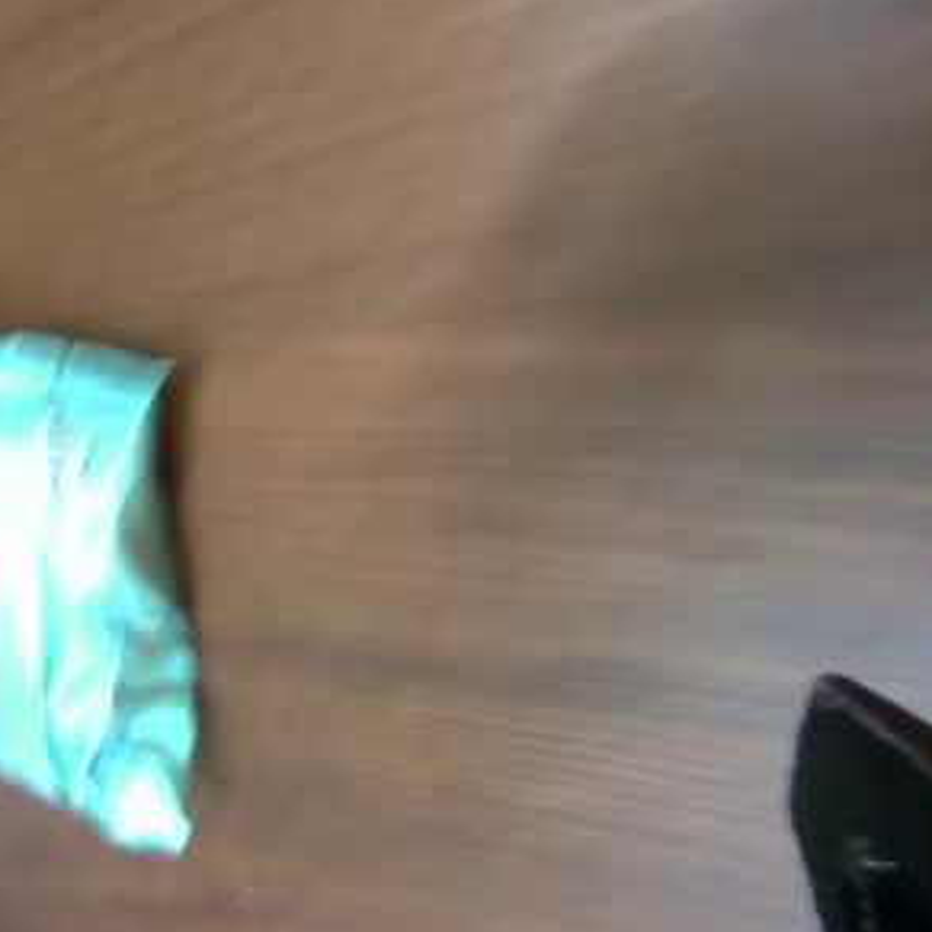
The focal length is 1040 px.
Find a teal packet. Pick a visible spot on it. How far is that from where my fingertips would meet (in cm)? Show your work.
Where the fingertips would meet: at (343, 738), depth ≈ 9.5 cm
Teal packet: at (40, 405), depth ≈ 22.5 cm
Ahead = object depth - fingertip depth = 22.5 - 9.5 = 13.0 cm
Right of the fingertips ≈ -6.6 cm
Down from the fingertips ≈ -2.4 cm
Total distance = √(ahead² + right² + down²) = √(13.0² + (-6.6)² + (-2.4)²) = 14.8 cm
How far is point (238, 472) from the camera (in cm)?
23.4
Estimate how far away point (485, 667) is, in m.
0.218
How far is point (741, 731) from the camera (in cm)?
19.4
